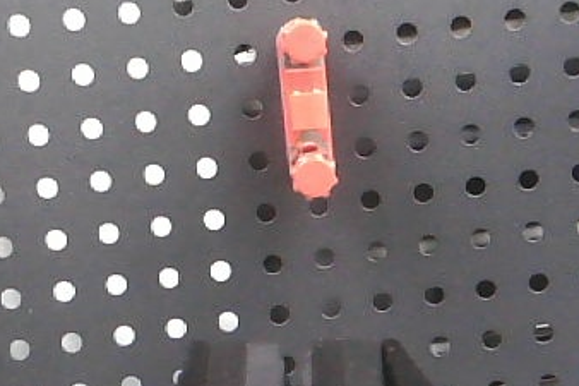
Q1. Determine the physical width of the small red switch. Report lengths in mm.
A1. 13 millimeters

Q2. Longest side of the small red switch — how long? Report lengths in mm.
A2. 49 millimeters

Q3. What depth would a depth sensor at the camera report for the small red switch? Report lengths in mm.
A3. 235 millimeters

